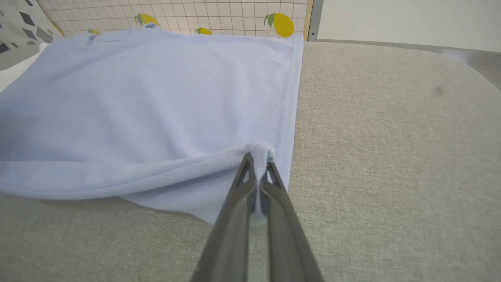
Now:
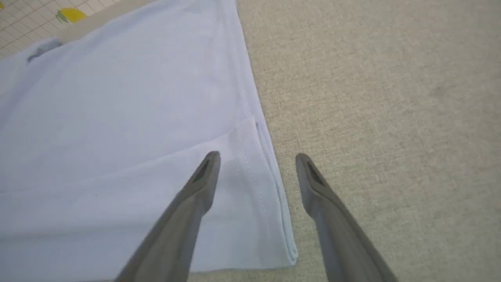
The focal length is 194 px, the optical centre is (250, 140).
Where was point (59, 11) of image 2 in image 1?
[139, 14]
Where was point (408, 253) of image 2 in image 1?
out of view
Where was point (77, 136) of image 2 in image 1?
[132, 154]
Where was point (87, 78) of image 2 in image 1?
[160, 101]
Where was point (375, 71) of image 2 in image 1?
[434, 216]
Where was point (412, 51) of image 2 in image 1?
[468, 209]
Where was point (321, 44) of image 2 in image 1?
[388, 167]
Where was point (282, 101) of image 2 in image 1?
[343, 210]
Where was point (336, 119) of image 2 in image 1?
[391, 252]
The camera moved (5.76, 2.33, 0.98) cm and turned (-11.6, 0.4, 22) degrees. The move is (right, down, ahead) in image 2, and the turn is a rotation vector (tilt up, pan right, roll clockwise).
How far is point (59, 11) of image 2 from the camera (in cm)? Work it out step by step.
Match in image 1: (139, 14)
Lens distortion: too large to triangulate
Depth by eye ≈ 72.3 cm
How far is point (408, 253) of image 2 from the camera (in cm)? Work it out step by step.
Match in image 1: out of view, so can't triangulate
Depth by eye ≈ 10.3 cm
